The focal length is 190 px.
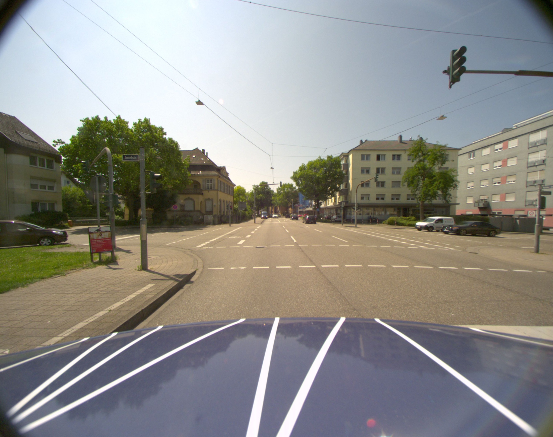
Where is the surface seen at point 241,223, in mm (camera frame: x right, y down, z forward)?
(-6097, 523, 32639)

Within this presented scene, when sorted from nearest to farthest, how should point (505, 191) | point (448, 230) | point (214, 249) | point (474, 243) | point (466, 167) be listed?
point (214, 249) < point (474, 243) < point (448, 230) < point (505, 191) < point (466, 167)

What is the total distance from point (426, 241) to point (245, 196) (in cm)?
5825

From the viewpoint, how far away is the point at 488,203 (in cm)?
4443

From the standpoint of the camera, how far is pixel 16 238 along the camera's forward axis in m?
11.0

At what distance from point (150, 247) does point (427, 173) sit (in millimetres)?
39134

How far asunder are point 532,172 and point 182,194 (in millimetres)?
65210

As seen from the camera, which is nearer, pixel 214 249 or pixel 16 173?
pixel 214 249

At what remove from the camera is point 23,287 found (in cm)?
428

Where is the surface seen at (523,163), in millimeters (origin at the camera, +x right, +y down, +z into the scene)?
(48219, -11153, 38101)

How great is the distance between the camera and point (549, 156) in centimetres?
3440

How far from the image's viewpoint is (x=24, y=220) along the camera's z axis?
67.5 feet

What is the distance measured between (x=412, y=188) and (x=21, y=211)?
2400 inches

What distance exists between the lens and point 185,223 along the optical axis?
27216mm

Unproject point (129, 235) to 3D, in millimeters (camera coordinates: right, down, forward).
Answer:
(-13201, 1357, 17325)

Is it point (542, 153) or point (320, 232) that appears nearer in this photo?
point (320, 232)

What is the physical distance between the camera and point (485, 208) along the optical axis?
148 ft

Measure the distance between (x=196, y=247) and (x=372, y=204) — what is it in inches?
1562

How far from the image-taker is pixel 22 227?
36.6 feet

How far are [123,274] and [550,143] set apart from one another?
6183 cm

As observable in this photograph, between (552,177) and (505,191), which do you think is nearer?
(552,177)

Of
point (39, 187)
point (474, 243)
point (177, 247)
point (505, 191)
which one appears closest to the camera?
point (177, 247)

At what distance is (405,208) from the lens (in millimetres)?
42903
